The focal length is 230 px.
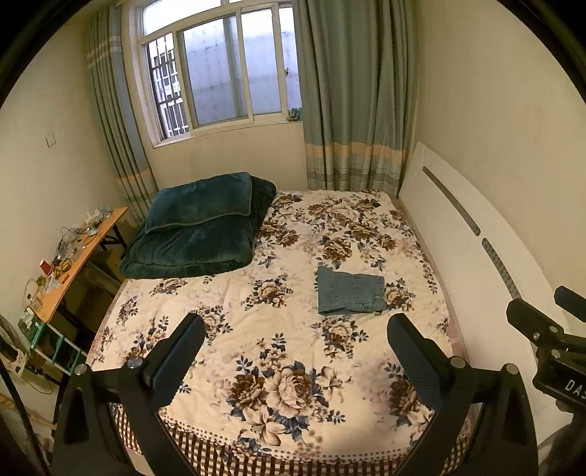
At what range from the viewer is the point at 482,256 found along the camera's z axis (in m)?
0.77

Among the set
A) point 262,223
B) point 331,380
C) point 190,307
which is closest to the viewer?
point 331,380

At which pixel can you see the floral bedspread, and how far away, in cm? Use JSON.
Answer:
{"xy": [278, 329], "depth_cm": 95.0}

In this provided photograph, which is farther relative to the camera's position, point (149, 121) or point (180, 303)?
point (149, 121)

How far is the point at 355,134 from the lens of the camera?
1.61 metres

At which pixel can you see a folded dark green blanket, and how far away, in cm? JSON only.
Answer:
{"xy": [200, 225], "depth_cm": 129.6}

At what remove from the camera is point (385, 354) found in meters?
0.81

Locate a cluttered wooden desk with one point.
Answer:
[73,256]

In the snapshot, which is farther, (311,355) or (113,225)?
(113,225)

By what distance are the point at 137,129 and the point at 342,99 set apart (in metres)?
1.97

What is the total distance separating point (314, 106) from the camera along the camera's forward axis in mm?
1443

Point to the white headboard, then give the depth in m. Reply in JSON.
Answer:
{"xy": [472, 241], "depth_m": 0.858}

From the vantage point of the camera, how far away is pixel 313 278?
45.40 inches

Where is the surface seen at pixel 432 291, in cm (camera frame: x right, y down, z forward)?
(73.6, 23.3, 100.7)

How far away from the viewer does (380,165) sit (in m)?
1.70

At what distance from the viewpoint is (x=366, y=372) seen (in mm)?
761

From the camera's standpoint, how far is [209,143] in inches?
71.07

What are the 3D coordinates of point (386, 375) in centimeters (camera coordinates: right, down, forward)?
(37.2, 51.4, 73.4)

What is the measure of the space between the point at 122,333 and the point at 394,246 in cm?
167.6

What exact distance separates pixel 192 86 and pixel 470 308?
2676 mm

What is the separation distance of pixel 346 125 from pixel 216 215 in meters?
1.18
